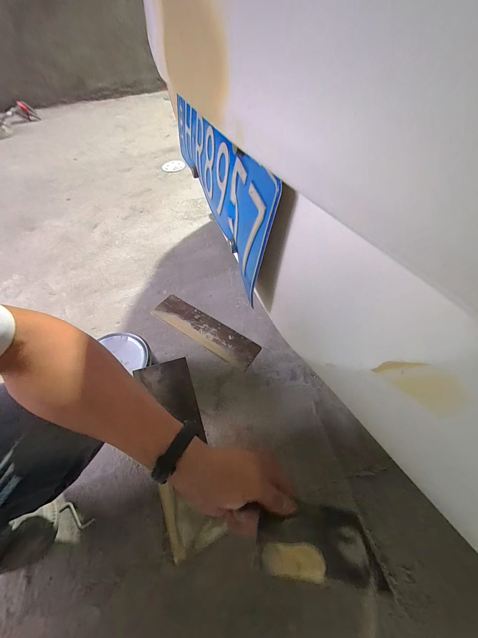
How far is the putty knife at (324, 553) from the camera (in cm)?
25.8
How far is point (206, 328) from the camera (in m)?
0.723
